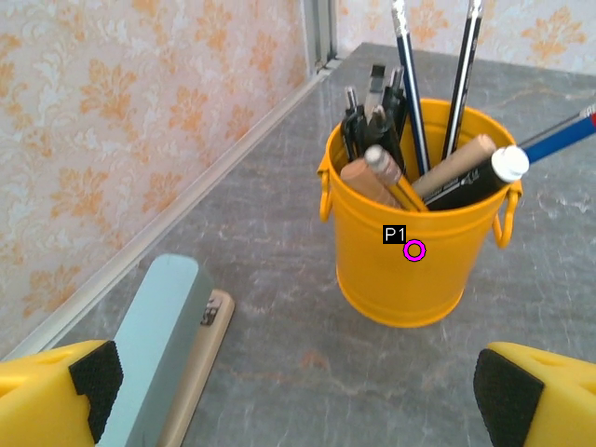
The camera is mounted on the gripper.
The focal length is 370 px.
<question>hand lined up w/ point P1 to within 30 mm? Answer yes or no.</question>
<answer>no</answer>
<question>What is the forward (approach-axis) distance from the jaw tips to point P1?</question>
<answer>90 mm</answer>
